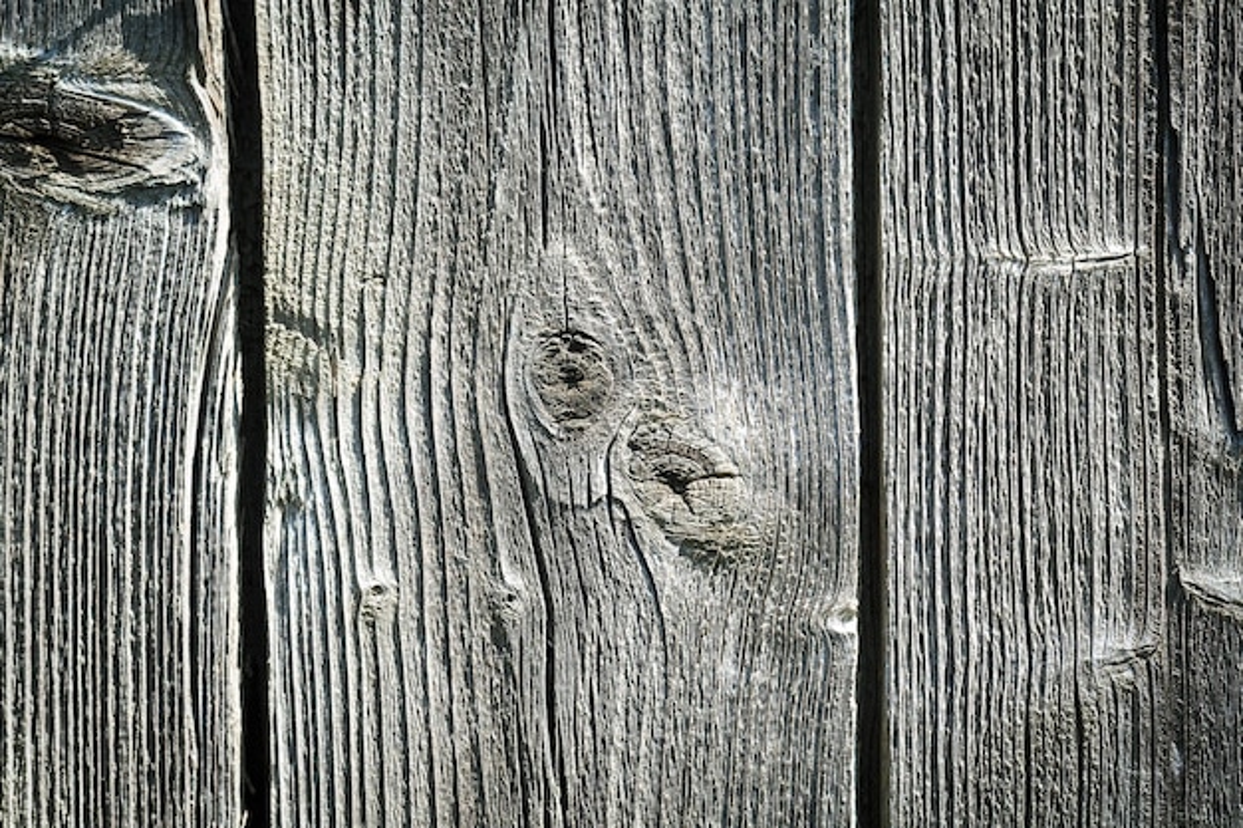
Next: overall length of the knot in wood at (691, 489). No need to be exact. 0.04 m.
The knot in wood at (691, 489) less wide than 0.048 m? Yep.
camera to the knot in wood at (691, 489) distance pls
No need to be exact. 0.45 m.
